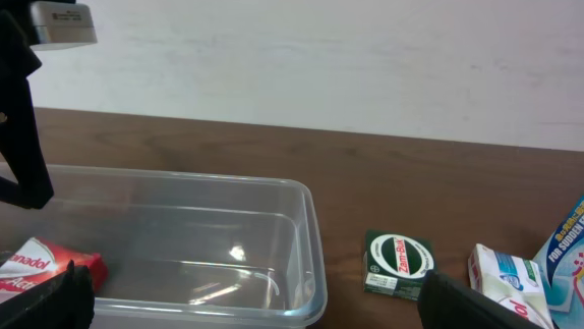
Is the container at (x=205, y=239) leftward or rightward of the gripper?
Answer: left
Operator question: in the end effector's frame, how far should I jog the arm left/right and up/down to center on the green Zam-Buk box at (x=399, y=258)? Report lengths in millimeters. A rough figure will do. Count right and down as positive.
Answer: [131, 124]
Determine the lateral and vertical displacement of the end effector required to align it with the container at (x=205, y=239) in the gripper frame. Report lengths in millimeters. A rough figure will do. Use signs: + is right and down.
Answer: [-47, 109]
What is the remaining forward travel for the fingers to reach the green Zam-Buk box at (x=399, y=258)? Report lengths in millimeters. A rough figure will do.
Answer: 171
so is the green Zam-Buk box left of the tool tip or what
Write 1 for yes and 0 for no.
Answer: 0
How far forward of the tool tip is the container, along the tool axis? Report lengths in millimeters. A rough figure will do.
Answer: 178
